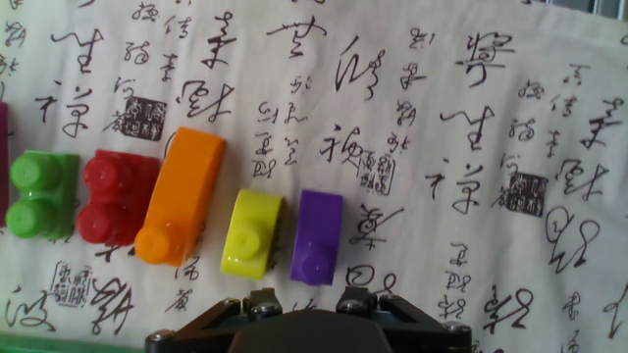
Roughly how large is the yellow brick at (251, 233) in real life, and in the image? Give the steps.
Physical span ≈ 5.9 cm
Opposite edges: (242, 276), (261, 193)
Span in pixels = sqrt((261 - 242)^2 + (276 - 193)^2) = 85 px
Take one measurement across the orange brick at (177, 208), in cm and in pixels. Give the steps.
Physical span ≈ 9.6 cm
Opposite edges: (157, 264), (205, 133)
Span in pixels = sqrt((205 - 157)^2 + (264 - 133)^2) = 140 px
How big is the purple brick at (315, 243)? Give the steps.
Physical span ≈ 6.7 cm
Opposite edges: (310, 285), (323, 193)
Span in pixels = sqrt((323 - 310)^2 + (285 - 193)^2) = 93 px
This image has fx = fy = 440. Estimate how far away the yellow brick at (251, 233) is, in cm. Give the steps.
Distance from the camera = focal length * physical span / span in pixels = 440 * 5.9 / 85 = 30.5 cm
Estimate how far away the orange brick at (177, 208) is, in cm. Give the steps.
Distance from the camera = focal length * physical span / span in pixels = 440 * 9.6 / 140 = 30.2 cm
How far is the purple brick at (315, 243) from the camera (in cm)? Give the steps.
Distance from the camera = focal length * physical span / span in pixels = 440 * 6.7 / 93 = 31.7 cm
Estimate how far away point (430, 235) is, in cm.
34.5
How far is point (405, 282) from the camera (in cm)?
34.4
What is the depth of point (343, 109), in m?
0.344
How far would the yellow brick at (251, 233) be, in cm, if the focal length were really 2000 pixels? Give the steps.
Distance from the camera = focal length * physical span / span in pixels = 2000 * 5.9 / 85 = 138.8 cm
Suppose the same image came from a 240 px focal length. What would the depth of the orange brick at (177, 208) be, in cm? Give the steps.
Distance from the camera = focal length * physical span / span in pixels = 240 * 9.6 / 140 = 16.5 cm
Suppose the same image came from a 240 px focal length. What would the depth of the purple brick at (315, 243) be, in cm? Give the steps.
Distance from the camera = focal length * physical span / span in pixels = 240 * 6.7 / 93 = 17.3 cm
